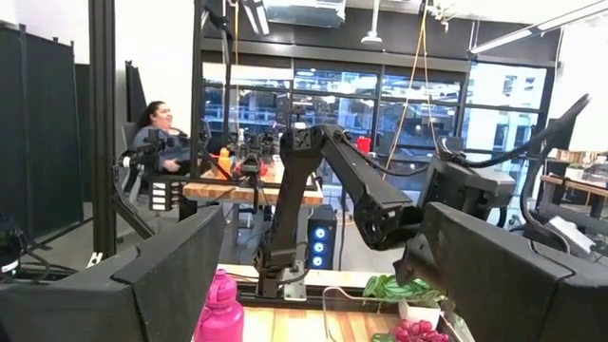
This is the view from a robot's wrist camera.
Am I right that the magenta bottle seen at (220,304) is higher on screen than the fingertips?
Nope.
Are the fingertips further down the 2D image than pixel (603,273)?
Nope.
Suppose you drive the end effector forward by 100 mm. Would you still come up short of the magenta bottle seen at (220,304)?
Yep.
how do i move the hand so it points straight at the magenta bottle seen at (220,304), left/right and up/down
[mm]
Shift 124 mm to the left and 273 mm down.
